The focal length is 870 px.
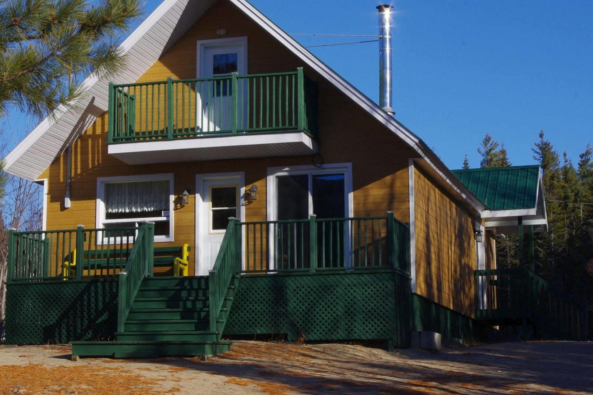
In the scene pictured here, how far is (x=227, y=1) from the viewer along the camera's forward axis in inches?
690

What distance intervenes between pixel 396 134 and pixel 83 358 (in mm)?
6566

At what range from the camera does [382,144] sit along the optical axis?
53.0 feet

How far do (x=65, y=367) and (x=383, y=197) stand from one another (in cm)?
681

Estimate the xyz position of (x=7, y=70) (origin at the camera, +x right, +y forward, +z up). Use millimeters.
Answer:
(-3046, 9081, 1336)

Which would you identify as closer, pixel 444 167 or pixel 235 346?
pixel 235 346

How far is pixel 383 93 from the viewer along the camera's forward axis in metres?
20.1

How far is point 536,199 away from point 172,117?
992 cm

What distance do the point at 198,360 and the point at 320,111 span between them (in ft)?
20.4

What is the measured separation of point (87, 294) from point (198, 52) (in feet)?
17.9

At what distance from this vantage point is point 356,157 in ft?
53.3

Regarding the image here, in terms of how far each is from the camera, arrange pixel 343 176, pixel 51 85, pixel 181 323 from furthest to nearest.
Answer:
1. pixel 343 176
2. pixel 181 323
3. pixel 51 85

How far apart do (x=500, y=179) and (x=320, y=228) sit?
8.09m

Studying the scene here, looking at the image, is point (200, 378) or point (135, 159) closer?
point (200, 378)

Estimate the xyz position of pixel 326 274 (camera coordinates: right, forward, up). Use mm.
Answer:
(502, 14543, -1278)

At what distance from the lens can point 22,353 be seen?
44.3ft

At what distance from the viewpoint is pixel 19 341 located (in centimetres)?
1545

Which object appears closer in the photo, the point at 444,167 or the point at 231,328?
the point at 231,328

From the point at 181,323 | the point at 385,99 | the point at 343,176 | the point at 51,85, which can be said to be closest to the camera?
the point at 51,85

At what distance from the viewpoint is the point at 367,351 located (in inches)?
538

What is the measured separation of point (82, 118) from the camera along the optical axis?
683 inches

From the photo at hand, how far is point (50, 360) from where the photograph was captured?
491 inches

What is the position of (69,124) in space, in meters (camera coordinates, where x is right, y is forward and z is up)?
(-4.50, 17.13, 1.45)
